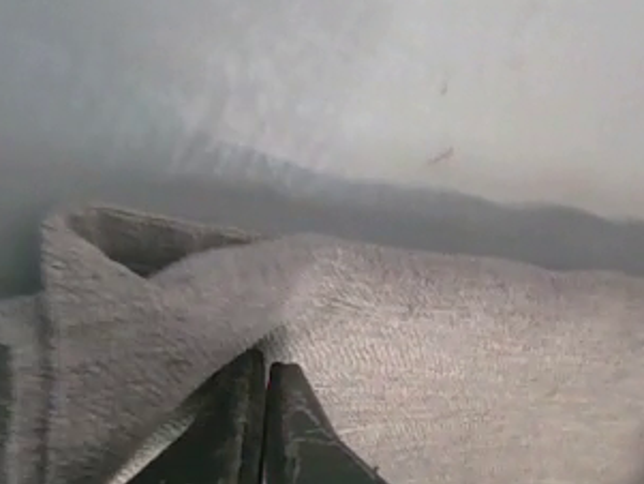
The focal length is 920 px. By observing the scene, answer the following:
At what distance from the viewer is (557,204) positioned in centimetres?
19.3

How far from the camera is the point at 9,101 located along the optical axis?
4.07 inches

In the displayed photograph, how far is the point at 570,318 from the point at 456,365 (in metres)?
0.033

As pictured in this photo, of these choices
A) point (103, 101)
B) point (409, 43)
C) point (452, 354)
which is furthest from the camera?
point (452, 354)

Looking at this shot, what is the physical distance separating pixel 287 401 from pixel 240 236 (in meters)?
0.028

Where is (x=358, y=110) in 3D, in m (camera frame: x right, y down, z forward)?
(0.005, -0.020, 0.141)

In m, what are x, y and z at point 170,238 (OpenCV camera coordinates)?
(-0.021, 0.000, 0.125)

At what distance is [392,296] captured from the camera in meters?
0.159

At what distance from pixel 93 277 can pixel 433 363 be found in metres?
0.085

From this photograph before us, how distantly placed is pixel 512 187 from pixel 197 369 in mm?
78

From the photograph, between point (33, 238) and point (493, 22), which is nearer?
point (33, 238)

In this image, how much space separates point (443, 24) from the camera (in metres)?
0.144

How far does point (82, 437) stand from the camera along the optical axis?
11.9 cm

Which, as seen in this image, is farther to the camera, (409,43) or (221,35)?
(409,43)

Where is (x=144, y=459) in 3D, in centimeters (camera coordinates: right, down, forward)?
(-2.5, 3.1, 12.8)

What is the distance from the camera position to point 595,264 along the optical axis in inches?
8.63

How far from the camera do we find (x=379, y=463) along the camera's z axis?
19.2 centimetres

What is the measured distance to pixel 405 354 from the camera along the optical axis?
17.2 cm

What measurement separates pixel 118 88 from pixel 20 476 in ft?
0.171

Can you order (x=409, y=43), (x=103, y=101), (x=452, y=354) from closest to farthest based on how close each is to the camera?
(x=103, y=101) < (x=409, y=43) < (x=452, y=354)

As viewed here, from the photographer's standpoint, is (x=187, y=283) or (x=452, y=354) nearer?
(x=187, y=283)

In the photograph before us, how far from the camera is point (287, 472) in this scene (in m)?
0.094

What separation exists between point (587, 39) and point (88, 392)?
110 millimetres
